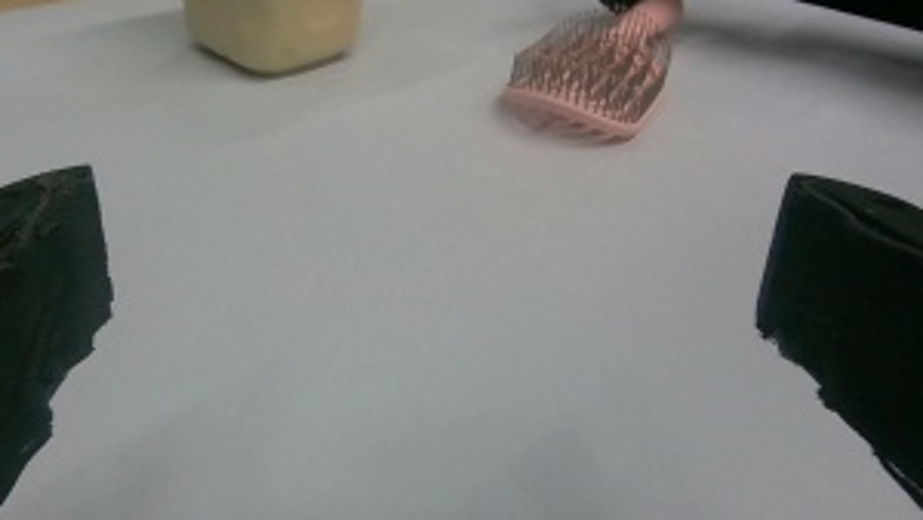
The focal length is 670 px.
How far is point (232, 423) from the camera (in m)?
0.18
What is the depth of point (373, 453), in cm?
17.2
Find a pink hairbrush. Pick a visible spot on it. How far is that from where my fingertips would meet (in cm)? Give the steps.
Where the fingertips would meet: pixel (425, 214), depth ≈ 11.4 cm
Pink hairbrush: pixel (583, 87), depth ≈ 32.7 cm
Forward = object depth − fingertip depth = 32.7 − 11.4 = 21.3 cm
Right of the fingertips ≈ 9.5 cm
Down from the fingertips ≈ -4.8 cm
Straight-line distance = √(forward² + right² + down²) = √(21.3² + 9.5² + (-4.8)²) = 23.8 cm
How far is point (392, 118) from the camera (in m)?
0.34
